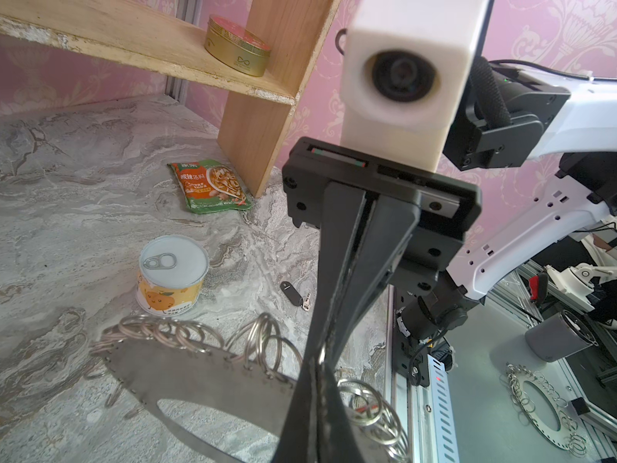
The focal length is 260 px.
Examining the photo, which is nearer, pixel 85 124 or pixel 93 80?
pixel 85 124

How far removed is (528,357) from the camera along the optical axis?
629 millimetres

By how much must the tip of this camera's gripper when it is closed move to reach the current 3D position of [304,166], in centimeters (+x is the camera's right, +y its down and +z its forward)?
(-0.5, -8.1, 3.9)

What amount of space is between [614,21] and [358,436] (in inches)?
30.25

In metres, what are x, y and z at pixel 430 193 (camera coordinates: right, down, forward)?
(0.062, -0.018, 0.129)

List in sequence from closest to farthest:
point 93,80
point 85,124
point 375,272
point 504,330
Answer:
point 375,272, point 85,124, point 93,80, point 504,330

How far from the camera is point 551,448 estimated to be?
46.6cm

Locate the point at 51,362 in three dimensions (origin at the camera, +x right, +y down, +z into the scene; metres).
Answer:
(-0.246, 0.117, 0.260)

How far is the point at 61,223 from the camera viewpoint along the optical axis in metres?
0.35

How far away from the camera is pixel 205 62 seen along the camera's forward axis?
36.5 cm

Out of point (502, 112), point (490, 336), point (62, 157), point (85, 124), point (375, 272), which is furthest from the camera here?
point (490, 336)

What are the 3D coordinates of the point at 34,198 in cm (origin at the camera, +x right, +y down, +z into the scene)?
(-36.2, -4.1, 35.8)

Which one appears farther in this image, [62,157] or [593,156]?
[62,157]

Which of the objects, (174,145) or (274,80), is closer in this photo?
(274,80)

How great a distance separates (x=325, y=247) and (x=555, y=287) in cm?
136.2

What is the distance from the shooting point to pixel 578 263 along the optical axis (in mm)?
1128

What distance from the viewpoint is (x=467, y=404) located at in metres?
0.45

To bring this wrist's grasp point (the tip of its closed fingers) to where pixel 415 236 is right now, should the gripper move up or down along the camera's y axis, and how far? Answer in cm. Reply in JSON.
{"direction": "up", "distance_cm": 4.7}

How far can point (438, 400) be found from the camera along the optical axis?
429mm

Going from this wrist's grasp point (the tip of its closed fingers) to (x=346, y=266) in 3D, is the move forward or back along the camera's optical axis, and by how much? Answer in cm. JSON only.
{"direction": "forward", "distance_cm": 2.1}

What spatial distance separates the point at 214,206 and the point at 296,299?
0.22 meters

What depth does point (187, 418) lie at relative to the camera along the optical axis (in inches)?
10.85

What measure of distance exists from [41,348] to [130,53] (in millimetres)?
295

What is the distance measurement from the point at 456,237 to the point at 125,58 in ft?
1.18

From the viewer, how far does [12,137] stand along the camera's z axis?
1.329 feet

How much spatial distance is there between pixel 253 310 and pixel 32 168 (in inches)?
14.59

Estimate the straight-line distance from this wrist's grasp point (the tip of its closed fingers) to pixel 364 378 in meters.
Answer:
0.35
